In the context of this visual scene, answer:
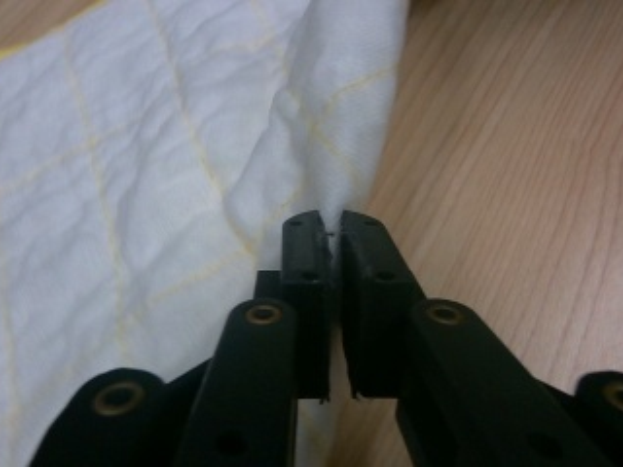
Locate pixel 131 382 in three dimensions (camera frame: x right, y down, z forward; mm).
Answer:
(-26, 22, 60)

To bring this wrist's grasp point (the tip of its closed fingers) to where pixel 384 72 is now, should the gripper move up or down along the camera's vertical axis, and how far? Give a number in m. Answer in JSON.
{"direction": "up", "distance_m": 0.045}

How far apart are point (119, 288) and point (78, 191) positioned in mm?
51

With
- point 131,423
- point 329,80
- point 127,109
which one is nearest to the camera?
point 131,423

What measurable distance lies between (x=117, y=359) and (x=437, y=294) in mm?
102

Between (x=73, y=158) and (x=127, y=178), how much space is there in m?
0.033

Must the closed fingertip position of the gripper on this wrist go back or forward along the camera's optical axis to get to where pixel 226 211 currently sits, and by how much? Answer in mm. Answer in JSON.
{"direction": "forward", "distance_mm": 30}

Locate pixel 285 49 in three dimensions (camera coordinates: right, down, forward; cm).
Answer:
(-1.1, -7.6, 17.4)

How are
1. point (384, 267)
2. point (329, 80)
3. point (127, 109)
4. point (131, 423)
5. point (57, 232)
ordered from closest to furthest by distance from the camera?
point (131, 423) → point (384, 267) → point (329, 80) → point (57, 232) → point (127, 109)

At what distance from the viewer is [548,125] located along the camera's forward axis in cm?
14.0

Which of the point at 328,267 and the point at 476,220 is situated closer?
the point at 328,267

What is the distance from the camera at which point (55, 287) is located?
0.494 feet

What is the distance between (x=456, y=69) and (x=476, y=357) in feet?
0.415

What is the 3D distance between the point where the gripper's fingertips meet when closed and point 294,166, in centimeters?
2.8

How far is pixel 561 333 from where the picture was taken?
0.114m

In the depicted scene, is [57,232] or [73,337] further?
[57,232]

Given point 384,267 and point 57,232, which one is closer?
point 384,267

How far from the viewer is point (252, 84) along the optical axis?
0.560ft

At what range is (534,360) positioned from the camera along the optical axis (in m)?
0.113

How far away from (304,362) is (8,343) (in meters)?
0.127

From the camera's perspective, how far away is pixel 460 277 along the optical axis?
0.125m

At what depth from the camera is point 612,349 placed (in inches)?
4.35

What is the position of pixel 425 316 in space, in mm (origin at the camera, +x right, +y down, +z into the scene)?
(19, 14, 70)

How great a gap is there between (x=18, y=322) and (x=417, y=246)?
143 millimetres

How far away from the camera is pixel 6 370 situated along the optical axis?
14.0 centimetres

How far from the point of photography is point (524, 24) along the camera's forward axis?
15.8 cm

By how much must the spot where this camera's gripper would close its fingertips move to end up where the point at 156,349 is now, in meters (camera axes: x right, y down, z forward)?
(-0.052, 0.029, 0.016)
